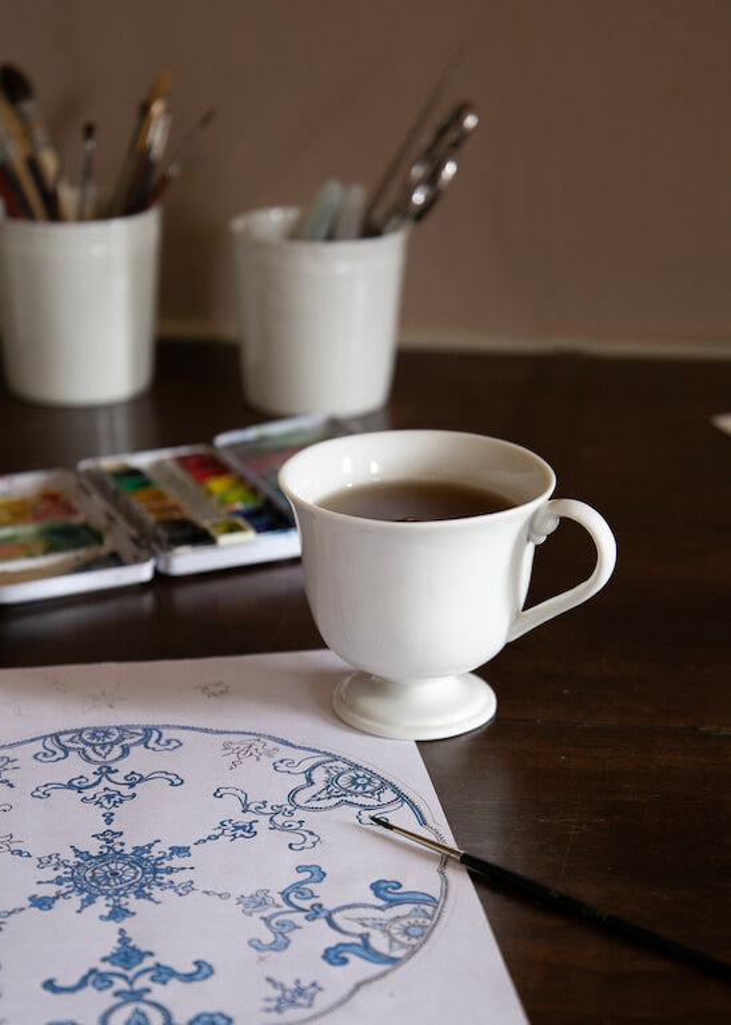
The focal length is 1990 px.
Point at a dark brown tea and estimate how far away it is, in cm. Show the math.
Location: (415, 501)
Opposite edges: (318, 503), (514, 502)
Size in the image = sqrt((514 - 318)^2 + (503 - 502)^2) = 196 px
True size ≈ 6.5 cm
Depth = focal length * true size / size in the image = 1990 * 6.5 / 196 = 66.0 cm
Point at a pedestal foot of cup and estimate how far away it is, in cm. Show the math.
Location: (415, 705)
Opposite edges: (332, 704), (496, 706)
Size in the image = sqrt((496 - 332)^2 + (706 - 704)^2) = 164 px
True size ≈ 5.3 cm
Depth = focal length * true size / size in the image = 1990 * 5.3 / 164 = 64.3 cm
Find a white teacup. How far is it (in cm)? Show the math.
Location: (428, 574)
Opposite edges: (396, 737), (455, 433)
Size in the image = sqrt((455 - 396)^2 + (737 - 433)^2) = 310 px
True size ≈ 9.8 cm
Depth = focal length * true size / size in the image = 1990 * 9.8 / 310 = 62.9 cm
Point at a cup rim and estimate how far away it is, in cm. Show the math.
Location: (427, 522)
Opposite edges: (278, 482), (555, 479)
Size in the image = sqrt((555 - 278)^2 + (482 - 479)^2) = 277 px
True size ≈ 8.8 cm
Depth = focal length * true size / size in the image = 1990 * 8.8 / 277 = 63.2 cm
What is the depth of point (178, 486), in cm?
82.1
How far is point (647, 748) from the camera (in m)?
0.641
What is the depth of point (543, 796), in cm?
61.5
